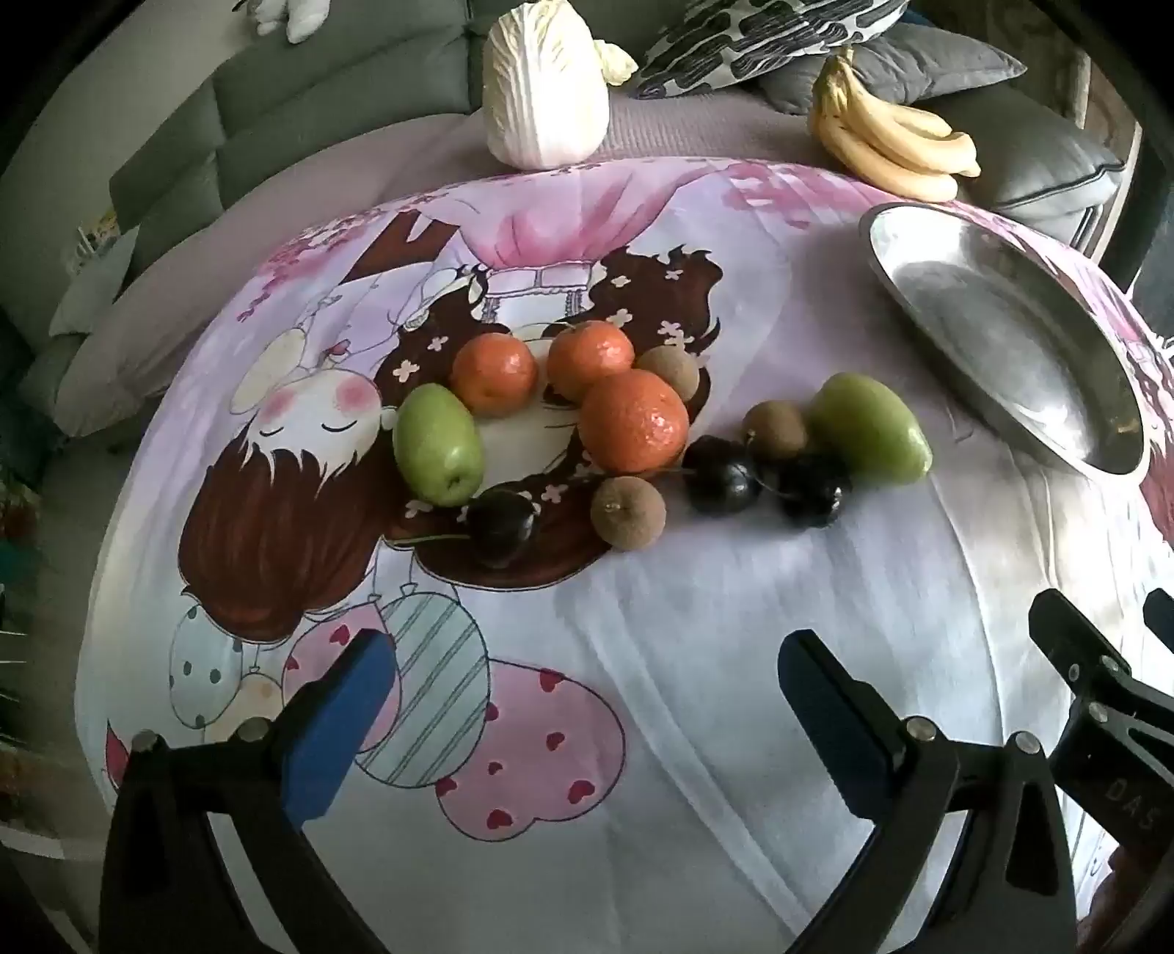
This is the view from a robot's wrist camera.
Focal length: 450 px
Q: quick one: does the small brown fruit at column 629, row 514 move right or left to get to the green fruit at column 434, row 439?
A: left
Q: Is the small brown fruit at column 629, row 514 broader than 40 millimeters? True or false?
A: false
